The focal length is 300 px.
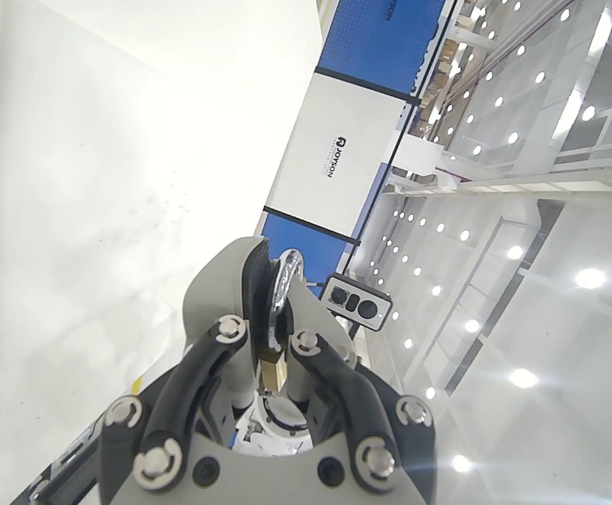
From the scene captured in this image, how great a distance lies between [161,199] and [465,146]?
39.378 ft

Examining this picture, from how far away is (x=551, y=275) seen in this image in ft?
23.864

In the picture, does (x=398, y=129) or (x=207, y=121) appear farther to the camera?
(x=398, y=129)

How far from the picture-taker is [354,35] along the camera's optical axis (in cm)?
281.9

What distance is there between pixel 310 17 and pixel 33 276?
0.527 meters

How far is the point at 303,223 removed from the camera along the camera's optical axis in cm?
328.0

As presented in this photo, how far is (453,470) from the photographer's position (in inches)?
280.56

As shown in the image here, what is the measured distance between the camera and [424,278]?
34.277 feet

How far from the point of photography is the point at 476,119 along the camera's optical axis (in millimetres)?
10330

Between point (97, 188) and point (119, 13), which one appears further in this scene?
point (97, 188)

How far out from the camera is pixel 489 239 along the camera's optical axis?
9049 millimetres

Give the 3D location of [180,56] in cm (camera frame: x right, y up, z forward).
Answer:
(-9.5, 14.9, 21.7)

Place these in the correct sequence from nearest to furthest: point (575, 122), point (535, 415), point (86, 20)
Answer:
point (86, 20)
point (535, 415)
point (575, 122)

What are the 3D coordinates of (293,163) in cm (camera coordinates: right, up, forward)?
(-13.6, 94.0, 316.5)

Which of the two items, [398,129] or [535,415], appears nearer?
[398,129]

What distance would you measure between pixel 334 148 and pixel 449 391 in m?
8.175

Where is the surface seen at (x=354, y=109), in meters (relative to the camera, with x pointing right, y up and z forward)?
(0.466, 1.384, 2.966)

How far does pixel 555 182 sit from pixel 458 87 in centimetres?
539.1

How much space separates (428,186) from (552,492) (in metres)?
8.614

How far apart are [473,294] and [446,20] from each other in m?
7.910

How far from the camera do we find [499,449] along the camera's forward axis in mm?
6530

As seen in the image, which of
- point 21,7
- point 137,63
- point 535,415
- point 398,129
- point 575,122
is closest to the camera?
point 21,7

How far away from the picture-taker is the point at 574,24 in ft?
25.008
